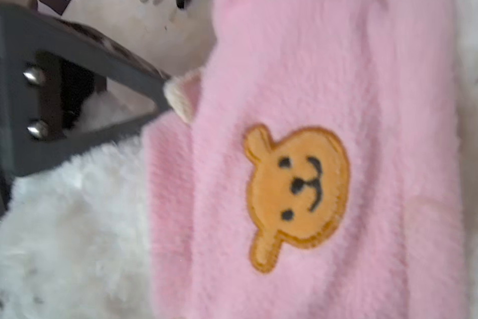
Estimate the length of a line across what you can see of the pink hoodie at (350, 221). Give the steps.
Actual size ≈ 9.5 cm
Endpoints: (151, 231), (461, 216)
Size in pixels = √((461 - 151)² + (231 - 216)²) = 310 px
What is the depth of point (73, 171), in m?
0.142
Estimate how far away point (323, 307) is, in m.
0.091
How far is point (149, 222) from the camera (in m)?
0.121
